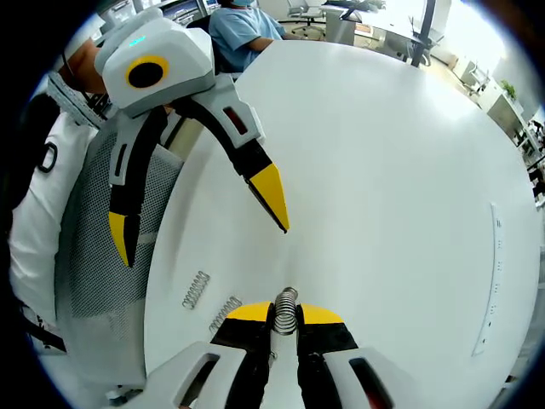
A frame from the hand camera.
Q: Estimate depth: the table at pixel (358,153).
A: Close to 21.8 cm.
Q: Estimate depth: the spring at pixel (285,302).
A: Close to 11.1 cm.
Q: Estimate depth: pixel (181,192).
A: Close to 23.5 cm.
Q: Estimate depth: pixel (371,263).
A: Close to 18.2 cm.
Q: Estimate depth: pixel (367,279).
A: Close to 17.8 cm.
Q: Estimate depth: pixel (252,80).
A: Close to 29.0 cm.
